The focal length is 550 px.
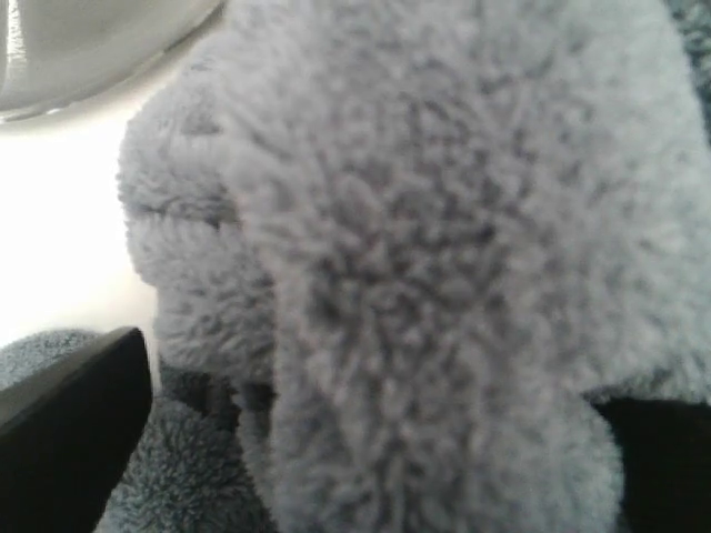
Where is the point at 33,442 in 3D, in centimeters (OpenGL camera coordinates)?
(-4.7, -2.9, -8.1)

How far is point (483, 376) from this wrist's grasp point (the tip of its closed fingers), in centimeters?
5.6

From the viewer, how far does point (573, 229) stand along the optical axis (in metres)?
0.071

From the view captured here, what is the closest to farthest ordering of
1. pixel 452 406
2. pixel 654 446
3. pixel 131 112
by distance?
pixel 452 406, pixel 654 446, pixel 131 112

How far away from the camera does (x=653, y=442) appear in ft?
0.298

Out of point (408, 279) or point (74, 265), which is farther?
point (74, 265)

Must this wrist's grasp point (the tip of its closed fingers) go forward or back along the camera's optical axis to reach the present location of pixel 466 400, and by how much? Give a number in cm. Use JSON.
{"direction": "back", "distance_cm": 5.2}

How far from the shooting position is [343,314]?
7.1cm

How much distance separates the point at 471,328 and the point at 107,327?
138 mm

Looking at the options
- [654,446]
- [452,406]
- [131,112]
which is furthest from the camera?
[131,112]

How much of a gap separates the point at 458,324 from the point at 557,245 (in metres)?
0.016

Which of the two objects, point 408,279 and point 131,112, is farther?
point 131,112

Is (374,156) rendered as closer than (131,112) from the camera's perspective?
Yes

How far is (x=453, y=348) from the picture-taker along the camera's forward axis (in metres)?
0.070

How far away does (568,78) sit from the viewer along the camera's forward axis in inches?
2.95

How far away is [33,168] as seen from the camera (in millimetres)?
182

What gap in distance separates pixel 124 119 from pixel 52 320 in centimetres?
6.9

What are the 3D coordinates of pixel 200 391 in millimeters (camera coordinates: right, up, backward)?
(-43, -41, -152)

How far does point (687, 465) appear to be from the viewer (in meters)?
0.084

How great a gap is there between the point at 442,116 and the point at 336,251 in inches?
0.91

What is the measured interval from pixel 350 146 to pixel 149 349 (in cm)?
11.7

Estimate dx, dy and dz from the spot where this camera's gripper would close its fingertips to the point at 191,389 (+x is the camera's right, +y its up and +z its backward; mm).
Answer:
(-47, -7, -33)

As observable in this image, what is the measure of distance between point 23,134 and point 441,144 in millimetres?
165

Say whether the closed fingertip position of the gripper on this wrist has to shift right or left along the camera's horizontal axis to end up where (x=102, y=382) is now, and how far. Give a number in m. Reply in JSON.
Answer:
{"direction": "left", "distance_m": 0.048}

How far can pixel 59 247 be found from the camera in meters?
0.178

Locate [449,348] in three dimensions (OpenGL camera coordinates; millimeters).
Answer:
(12, -13, -70)

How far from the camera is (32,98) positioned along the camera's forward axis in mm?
178
